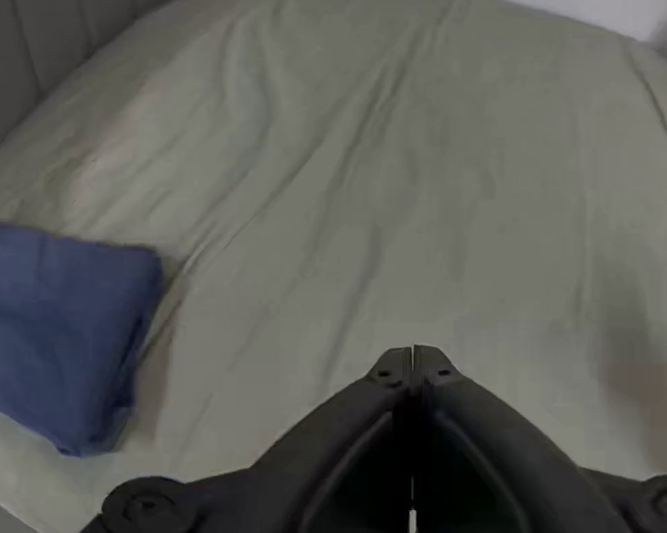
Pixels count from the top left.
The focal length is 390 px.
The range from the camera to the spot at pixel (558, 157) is 42.6 centimetres.
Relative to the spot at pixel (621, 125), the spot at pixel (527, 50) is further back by 12.5 centimetres.
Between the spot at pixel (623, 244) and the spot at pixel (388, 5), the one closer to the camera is the spot at pixel (623, 244).
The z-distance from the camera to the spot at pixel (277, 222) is 36.8 centimetres.
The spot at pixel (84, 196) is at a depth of 38.4 centimetres.
